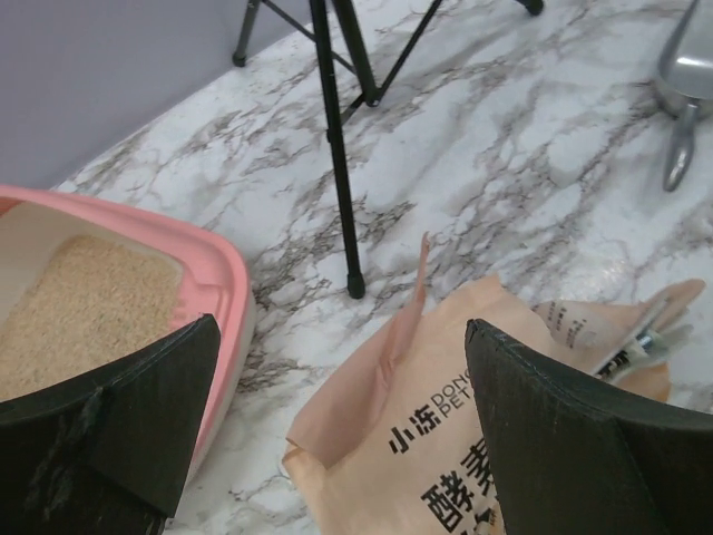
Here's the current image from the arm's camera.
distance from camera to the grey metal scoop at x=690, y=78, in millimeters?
437 millimeters
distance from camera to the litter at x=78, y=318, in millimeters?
499 millimeters
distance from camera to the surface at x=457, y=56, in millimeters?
520 millimeters
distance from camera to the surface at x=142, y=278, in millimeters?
499 millimeters
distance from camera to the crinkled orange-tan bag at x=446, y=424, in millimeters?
233 millimeters
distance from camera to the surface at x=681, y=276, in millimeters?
381 millimeters
